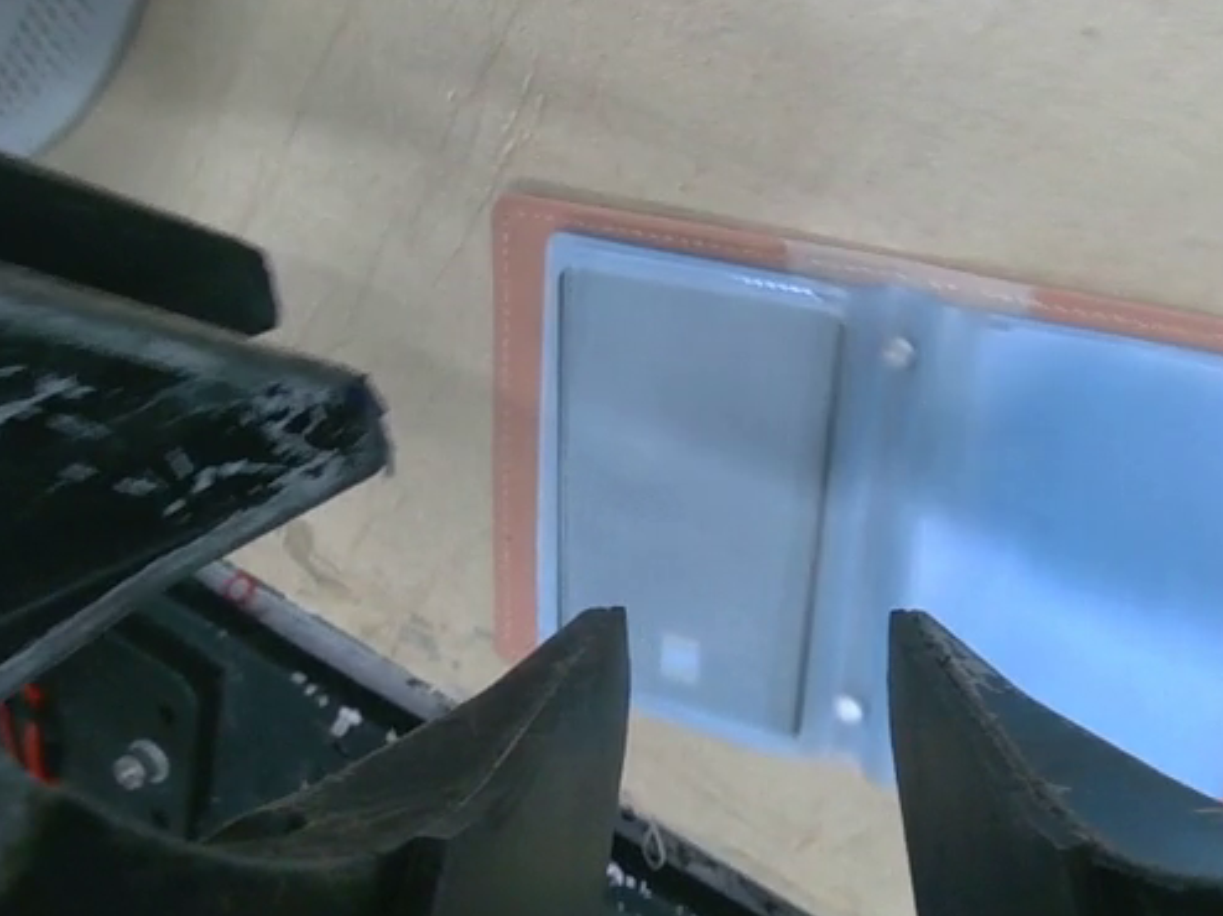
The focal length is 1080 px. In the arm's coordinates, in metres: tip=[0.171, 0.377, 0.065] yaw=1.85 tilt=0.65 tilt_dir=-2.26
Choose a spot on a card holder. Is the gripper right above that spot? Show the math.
Card holder: at (830, 434)
Spot straight below the gripper: (867, 528)
Error right in the image ≈ -0.007 m
Error up in the image ≈ 0.016 m
Image right, in the arm's axes = (cos(yaw), sin(yaw)) = (cos(1.85), sin(1.85)) = (-0.276, 0.961)
Image up, in the arm's axes = (-sin(yaw), cos(yaw)) = (-0.961, -0.276)
Move = error right × image right + error up × image up = -0.007 × (-0.276, 0.961) + 0.016 × (-0.961, -0.276) = (-0.013, -0.011) m
New position = tip + move = (0.171, 0.377) + (-0.013, -0.011) = (0.158, 0.366) m
Distance to move = √((-0.013)² + (-0.011)²) = 0.017 m
Lined up (within 0.02 m)? 0.017 < 0.02, so yes
